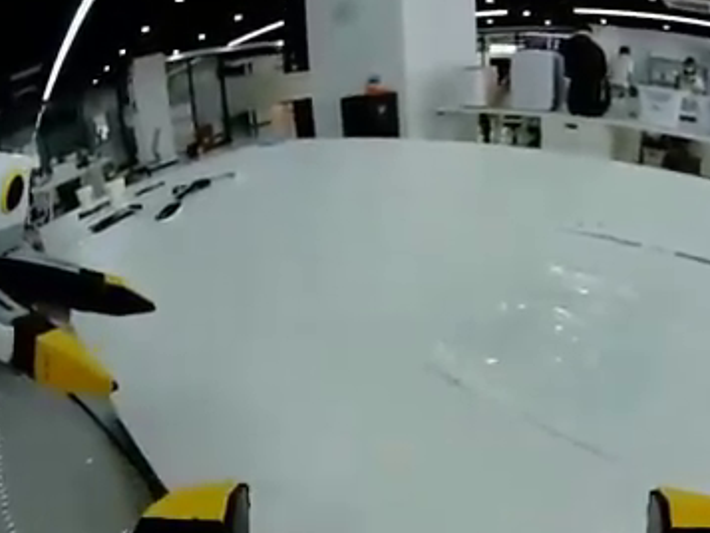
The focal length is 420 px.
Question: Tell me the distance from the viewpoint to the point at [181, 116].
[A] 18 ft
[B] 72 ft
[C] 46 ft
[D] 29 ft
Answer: [A]

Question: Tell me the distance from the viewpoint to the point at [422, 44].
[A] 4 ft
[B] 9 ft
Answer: [B]

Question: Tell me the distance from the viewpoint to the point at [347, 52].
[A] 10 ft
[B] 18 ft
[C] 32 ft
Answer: [A]

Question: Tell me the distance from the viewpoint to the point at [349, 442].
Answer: 1 ft

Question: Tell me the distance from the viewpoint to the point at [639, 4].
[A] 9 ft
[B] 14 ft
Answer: [B]

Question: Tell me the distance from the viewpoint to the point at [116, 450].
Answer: 1 ft

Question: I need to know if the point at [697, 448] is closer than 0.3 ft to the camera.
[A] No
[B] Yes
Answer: [A]

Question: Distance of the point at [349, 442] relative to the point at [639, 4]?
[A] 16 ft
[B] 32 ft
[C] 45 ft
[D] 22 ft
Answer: [D]

